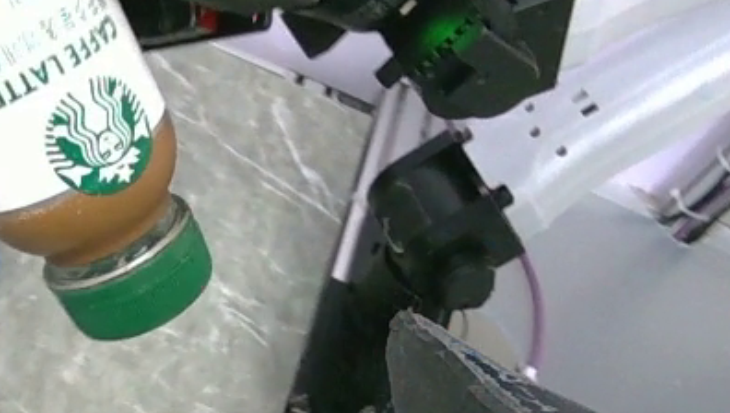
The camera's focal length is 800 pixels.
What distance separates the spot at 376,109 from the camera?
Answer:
76.6 cm
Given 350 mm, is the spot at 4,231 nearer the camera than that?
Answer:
yes
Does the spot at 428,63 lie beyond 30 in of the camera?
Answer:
no
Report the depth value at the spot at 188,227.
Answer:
19.1 cm
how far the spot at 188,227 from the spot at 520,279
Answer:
51.2 cm
